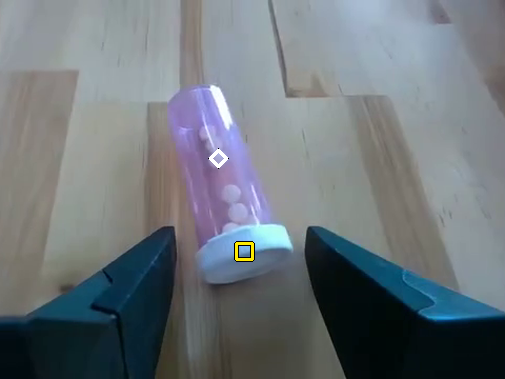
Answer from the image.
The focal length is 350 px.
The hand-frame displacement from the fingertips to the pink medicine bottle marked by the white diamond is 10mm to the left, 25mm up and 17mm forward.
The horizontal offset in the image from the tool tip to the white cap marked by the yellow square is 3mm to the left.
